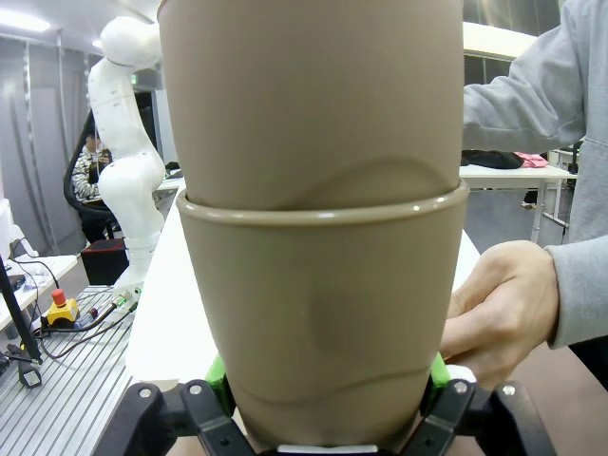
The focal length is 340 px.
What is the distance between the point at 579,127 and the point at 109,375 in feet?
3.294

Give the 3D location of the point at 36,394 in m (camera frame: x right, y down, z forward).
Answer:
(-0.571, 0.328, 0.514)

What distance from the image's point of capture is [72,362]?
633mm

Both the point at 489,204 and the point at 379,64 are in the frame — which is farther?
the point at 489,204

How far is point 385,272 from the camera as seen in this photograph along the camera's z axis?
66 millimetres

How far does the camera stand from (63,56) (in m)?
3.069

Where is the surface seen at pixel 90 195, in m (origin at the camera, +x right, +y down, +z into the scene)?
(-2.266, -0.489, 3.123)

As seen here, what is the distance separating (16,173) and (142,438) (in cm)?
406.2

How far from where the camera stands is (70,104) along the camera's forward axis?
3.437 metres

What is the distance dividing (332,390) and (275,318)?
0.082ft

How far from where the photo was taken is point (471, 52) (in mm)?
5478

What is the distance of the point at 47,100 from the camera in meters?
2.968

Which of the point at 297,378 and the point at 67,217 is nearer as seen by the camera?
the point at 297,378

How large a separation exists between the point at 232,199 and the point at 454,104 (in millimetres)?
51

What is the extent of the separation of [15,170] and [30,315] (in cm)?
313.8

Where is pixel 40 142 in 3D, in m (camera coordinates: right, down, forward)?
(-3.052, -1.138, 3.001)

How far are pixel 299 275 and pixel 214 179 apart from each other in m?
0.025

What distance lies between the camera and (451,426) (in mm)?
77

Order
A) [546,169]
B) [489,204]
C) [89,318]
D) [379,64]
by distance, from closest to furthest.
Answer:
[379,64] → [89,318] → [546,169] → [489,204]

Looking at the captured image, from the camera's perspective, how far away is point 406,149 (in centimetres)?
6.1

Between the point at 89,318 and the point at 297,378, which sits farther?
the point at 89,318

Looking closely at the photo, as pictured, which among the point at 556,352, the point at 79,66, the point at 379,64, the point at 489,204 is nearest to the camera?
the point at 379,64

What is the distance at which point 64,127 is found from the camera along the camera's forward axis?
3384 millimetres
